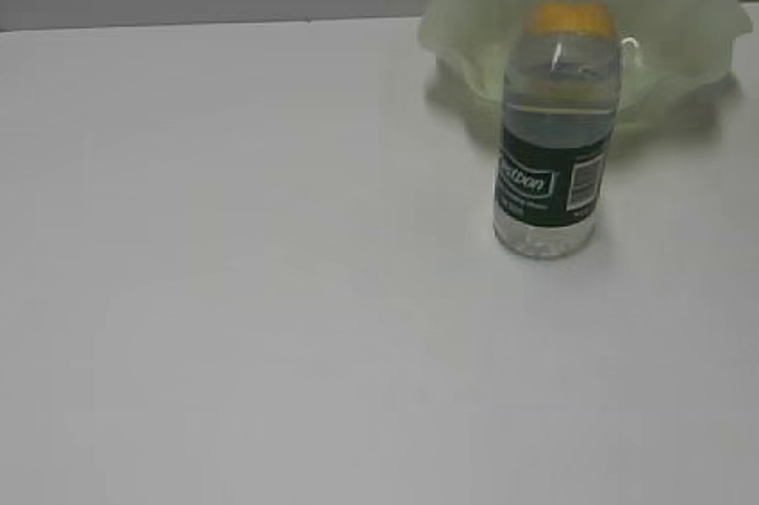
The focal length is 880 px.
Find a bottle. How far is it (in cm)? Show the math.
Location: (563, 70)
Opposite edges: (505, 101), (615, 110)
Apparent size = √((615 - 505)² + (110 - 101)²) = 110 px
True size ≈ 5.5 cm
Distance from the camera = focal length · true size / apparent size = 880 · 5.5 / 110 = 44.0 cm
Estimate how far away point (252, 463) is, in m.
0.412
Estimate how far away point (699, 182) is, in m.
0.546
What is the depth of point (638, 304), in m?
0.476
